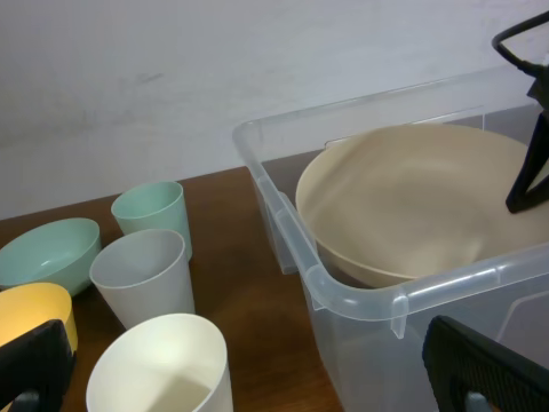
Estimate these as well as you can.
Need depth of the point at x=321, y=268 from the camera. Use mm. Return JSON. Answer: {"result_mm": 177}
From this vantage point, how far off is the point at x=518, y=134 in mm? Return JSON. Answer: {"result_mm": 462}
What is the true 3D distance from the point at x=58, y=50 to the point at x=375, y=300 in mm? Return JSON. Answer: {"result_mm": 550}
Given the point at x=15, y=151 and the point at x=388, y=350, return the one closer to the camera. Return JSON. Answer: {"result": "point at x=388, y=350"}
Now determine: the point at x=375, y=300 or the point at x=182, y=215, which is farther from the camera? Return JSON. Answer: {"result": "point at x=182, y=215"}
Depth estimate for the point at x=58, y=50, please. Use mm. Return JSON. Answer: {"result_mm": 500}
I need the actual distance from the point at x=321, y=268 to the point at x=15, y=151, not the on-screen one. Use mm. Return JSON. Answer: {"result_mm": 569}
